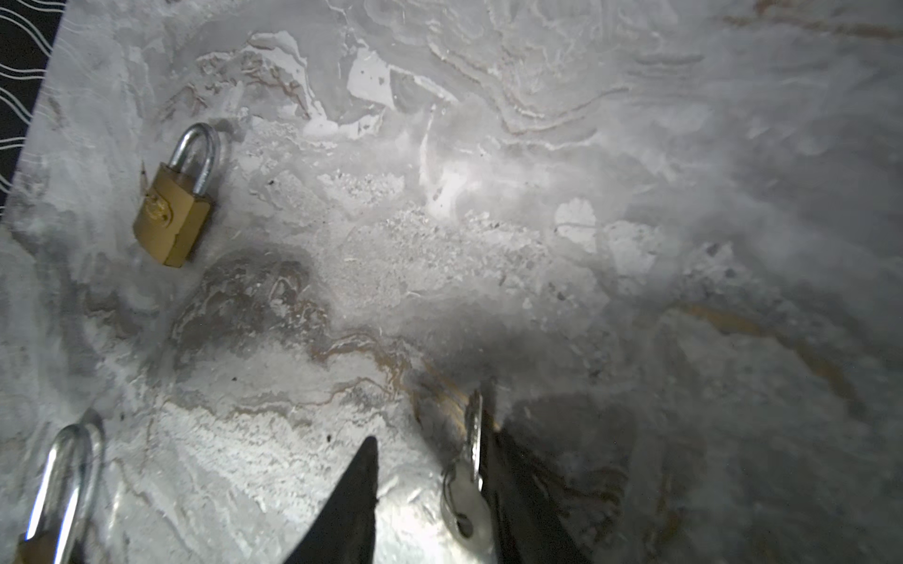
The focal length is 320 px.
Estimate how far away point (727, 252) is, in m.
0.082
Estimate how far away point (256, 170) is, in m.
0.168
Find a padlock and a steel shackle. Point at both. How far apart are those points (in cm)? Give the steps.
Padlock: at (174, 210), depth: about 16.9 cm
Steel shackle: at (199, 130), depth: about 17.6 cm
Difference in the image plane: about 4.4 cm
Depth difference = 17.6 - 16.9 = 0.7 cm
Distance = sqrt(difference in the image plane^2 + depth difference^2) = sqrt(4.4^2 + 0.7^2) = 4.5 cm
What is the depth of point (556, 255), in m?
0.099
